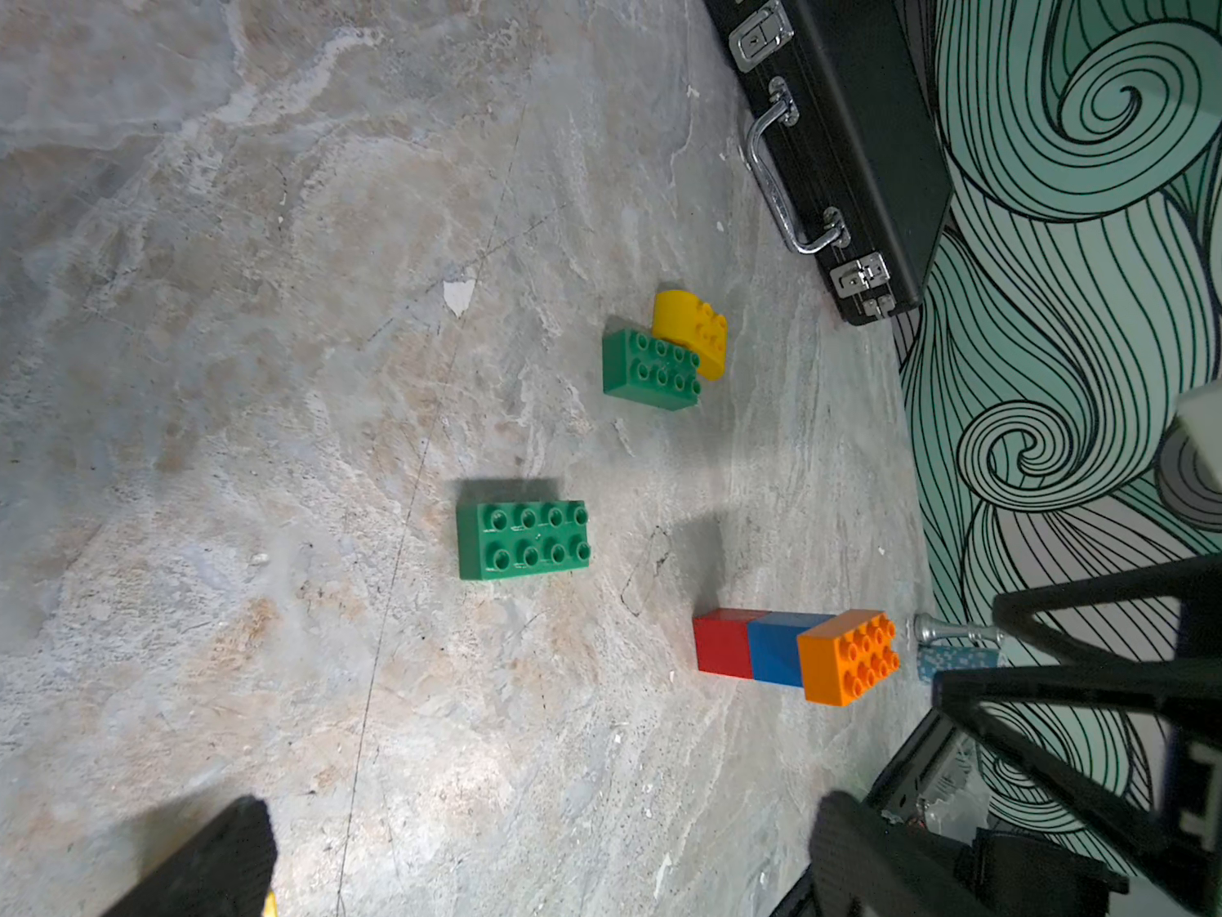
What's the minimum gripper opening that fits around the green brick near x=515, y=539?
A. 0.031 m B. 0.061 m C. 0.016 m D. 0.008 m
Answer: A
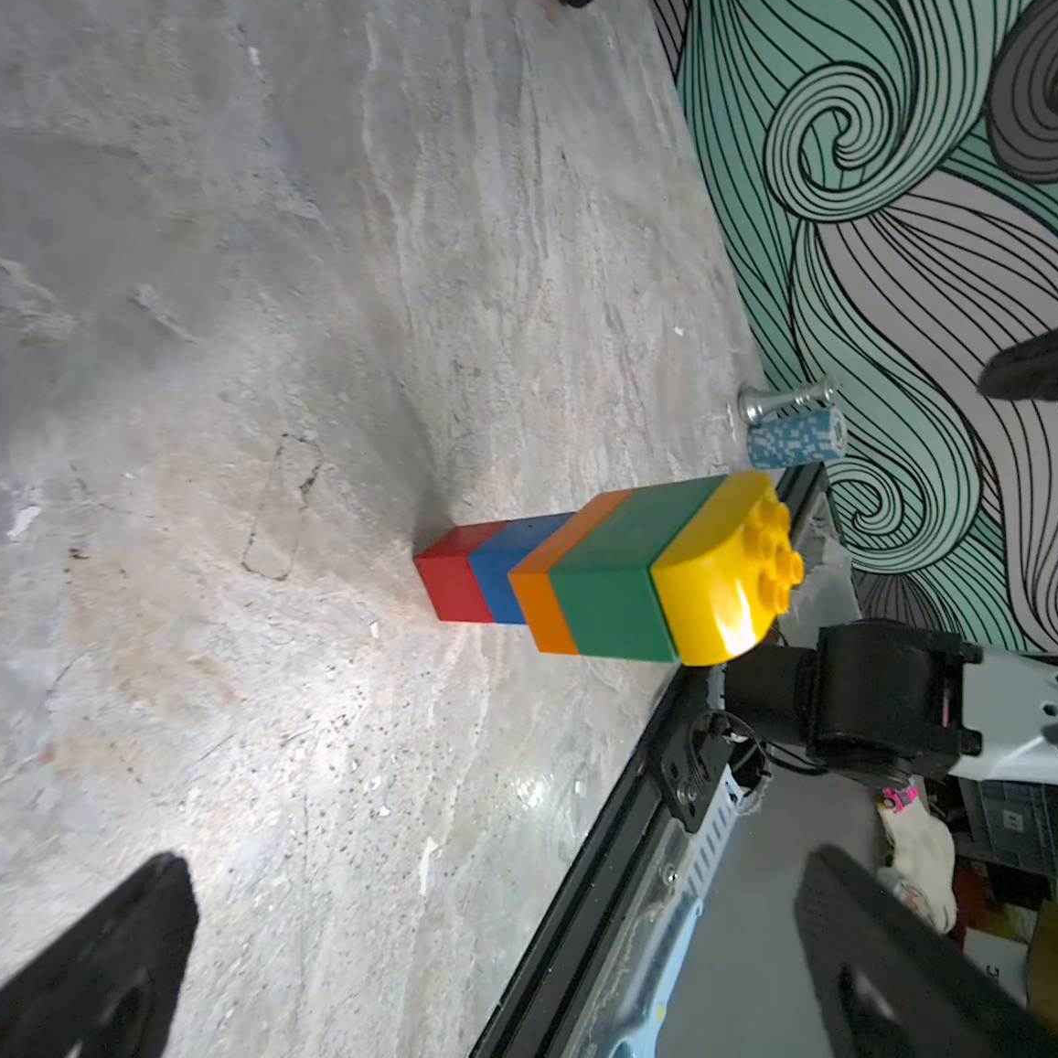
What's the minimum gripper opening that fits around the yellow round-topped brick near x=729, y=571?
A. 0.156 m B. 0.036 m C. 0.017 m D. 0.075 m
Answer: B
